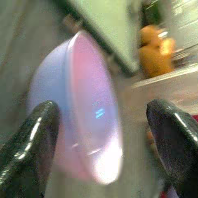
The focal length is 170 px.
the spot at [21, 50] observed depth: 16.9 cm
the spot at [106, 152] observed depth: 19.2 cm
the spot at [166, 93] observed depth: 28.6 cm
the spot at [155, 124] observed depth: 9.2 cm
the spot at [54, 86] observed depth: 10.8 cm
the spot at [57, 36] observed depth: 21.4 cm
